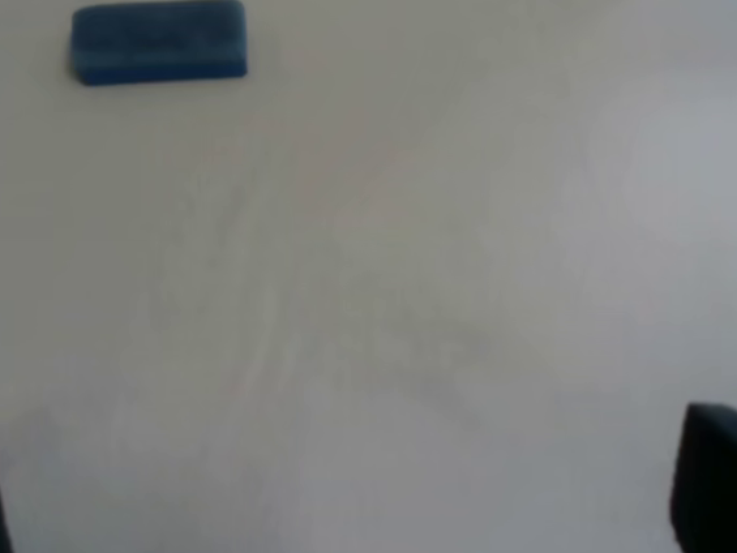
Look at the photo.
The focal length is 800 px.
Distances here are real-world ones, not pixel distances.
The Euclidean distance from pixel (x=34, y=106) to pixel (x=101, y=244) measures 12.2 centimeters.
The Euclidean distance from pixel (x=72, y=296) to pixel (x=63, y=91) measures 15.9 centimeters.
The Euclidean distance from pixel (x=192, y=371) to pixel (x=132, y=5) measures 26.5 centimeters.
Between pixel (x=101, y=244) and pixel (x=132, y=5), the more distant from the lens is pixel (x=132, y=5).
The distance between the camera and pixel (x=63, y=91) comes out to 52.0 centimeters.
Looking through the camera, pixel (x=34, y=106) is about 51.2 centimeters away.
